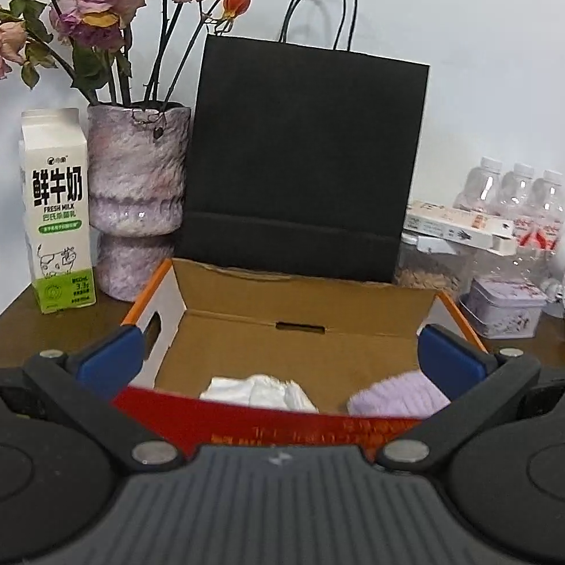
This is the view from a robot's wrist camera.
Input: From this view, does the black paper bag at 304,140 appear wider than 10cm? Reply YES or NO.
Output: YES
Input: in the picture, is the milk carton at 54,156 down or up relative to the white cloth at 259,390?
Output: up
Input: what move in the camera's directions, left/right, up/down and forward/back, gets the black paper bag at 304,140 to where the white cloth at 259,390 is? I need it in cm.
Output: left 4.5cm, down 24.2cm, back 9.9cm
